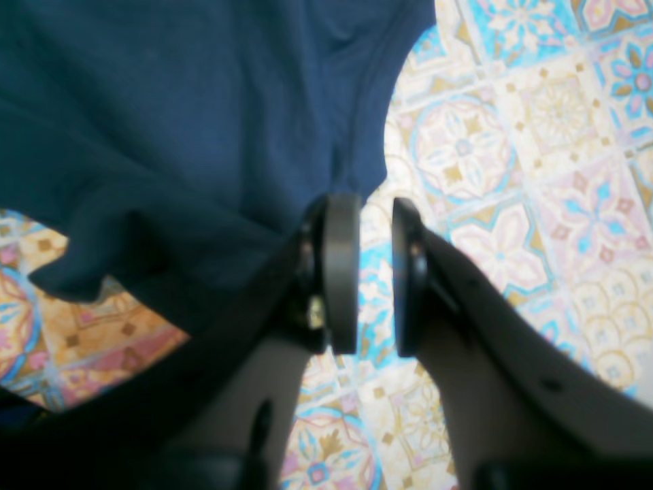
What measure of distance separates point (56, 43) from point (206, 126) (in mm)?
109

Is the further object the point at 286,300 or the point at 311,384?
the point at 311,384

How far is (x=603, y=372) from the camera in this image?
268 mm

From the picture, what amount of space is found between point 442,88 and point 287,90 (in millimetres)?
120

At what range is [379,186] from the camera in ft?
0.903

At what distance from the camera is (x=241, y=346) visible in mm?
67

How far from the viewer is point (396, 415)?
0.862 ft

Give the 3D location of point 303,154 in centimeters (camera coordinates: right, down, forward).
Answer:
(-1.5, -6.4, 26.9)

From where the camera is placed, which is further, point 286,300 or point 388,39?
point 388,39

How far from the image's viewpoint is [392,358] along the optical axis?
266mm

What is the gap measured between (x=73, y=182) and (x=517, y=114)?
0.326m

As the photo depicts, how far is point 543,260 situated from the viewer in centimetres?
27.5

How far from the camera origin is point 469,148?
11.08 inches

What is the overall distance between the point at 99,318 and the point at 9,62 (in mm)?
184

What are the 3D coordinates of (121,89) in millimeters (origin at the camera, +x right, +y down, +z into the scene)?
(-139, -107, 273)

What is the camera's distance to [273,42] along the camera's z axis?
0.902ft

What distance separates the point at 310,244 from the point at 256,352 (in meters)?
0.034

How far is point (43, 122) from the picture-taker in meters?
0.273

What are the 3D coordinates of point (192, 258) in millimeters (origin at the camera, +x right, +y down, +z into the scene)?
(-79, 8, 234)

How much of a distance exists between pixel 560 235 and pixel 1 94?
0.414 metres
